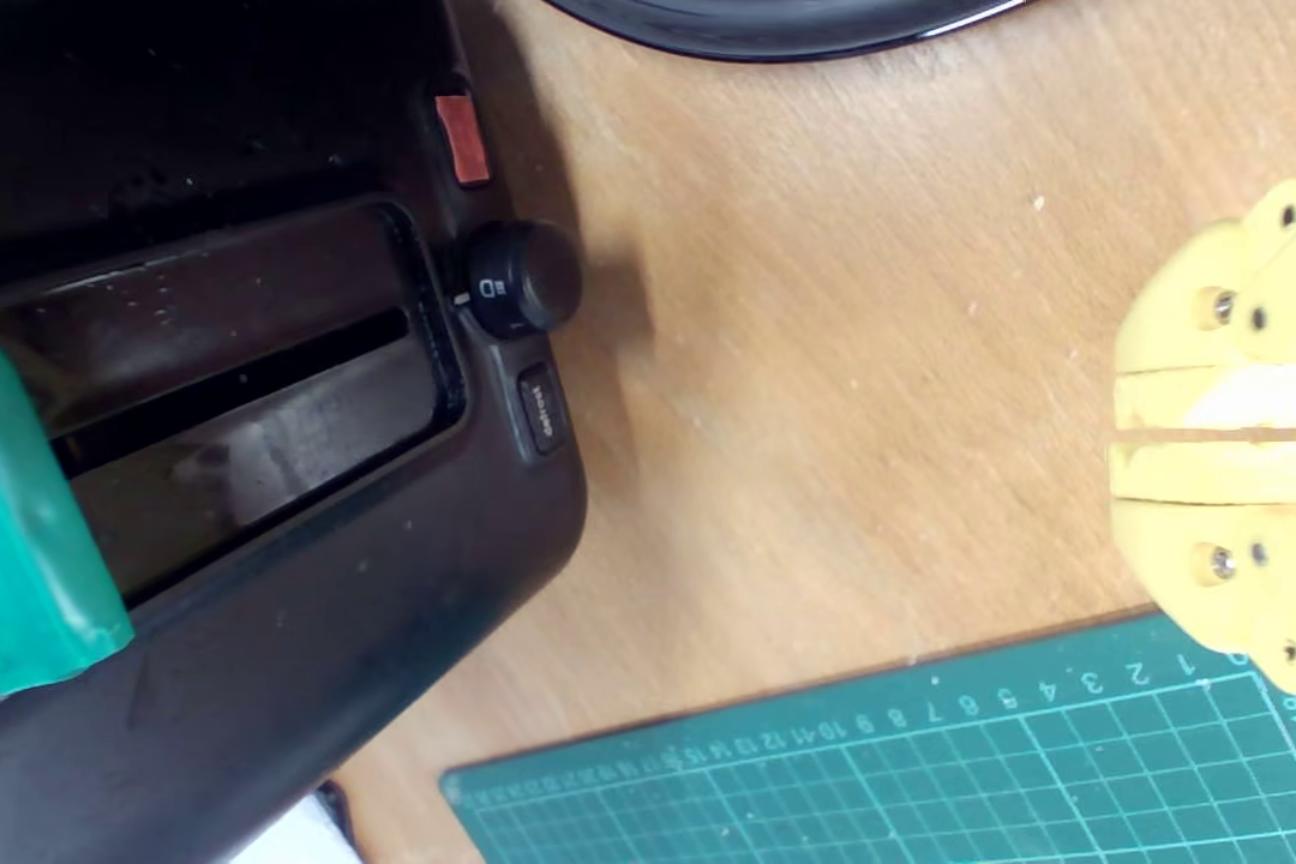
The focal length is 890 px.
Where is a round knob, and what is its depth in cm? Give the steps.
Position in the image: (526, 265)
Opposite edges: (467, 290), (580, 267)
Size in pixels = √((580 - 467)² + (290 - 267)²) = 115 px
Physical size ≈ 3.8 cm
Distance = focal length × physical size / size in pixels = 890 × 3.8 / 115 = 29.4 cm
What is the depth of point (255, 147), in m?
0.224
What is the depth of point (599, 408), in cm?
36.9
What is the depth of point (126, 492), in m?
0.196
